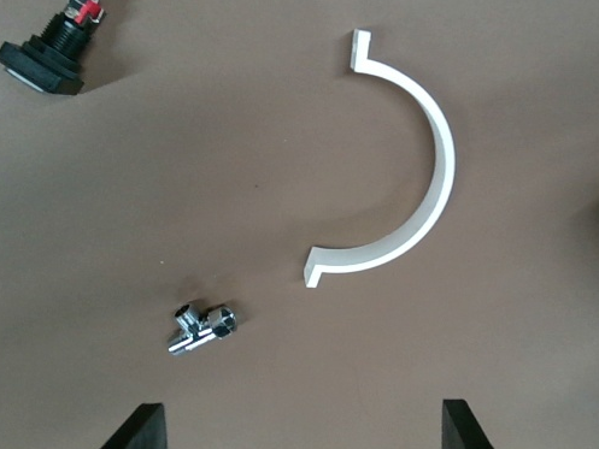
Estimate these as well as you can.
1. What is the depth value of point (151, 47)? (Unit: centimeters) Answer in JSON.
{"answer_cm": 31.3}
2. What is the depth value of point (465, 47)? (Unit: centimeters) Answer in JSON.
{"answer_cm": 31.9}
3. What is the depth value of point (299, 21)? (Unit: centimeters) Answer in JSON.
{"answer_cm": 30.9}
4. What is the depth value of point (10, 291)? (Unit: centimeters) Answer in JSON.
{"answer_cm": 38.5}
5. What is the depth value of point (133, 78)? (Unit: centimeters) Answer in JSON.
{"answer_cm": 32.1}
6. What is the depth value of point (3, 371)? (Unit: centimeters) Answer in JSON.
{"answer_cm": 41.7}
